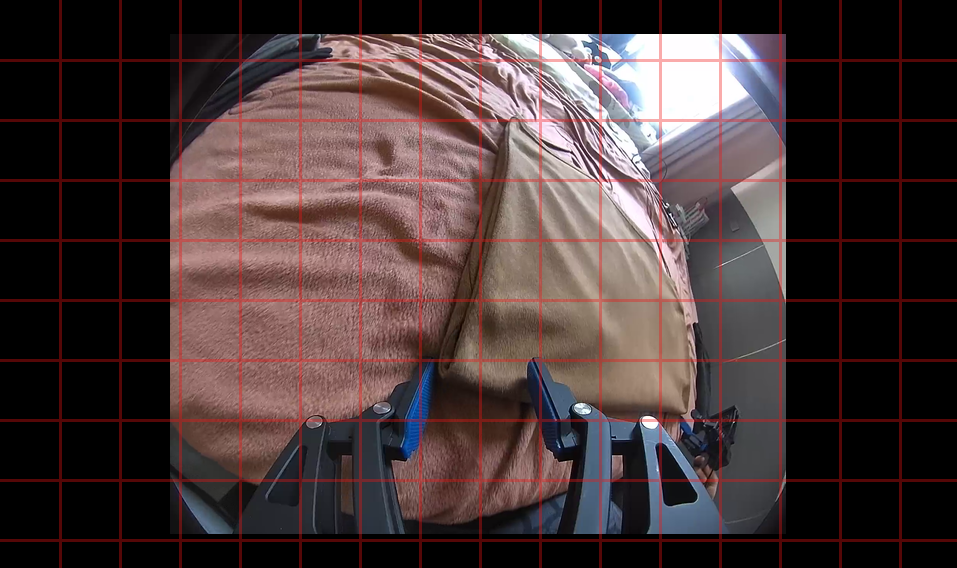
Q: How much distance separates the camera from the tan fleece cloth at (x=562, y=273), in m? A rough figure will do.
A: 0.17 metres
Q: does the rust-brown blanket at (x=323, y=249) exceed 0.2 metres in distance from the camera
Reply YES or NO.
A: NO
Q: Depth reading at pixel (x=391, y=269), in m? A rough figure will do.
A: 0.11 metres
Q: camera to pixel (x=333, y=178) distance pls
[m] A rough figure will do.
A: 0.11 metres
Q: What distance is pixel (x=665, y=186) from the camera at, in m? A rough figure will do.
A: 1.23 metres
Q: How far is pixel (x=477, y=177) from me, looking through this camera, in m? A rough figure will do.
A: 0.18 metres
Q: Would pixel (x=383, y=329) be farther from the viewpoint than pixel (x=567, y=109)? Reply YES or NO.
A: NO
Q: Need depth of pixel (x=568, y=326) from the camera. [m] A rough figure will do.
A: 0.15 metres
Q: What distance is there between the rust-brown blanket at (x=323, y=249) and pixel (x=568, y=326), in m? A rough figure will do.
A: 0.15 metres
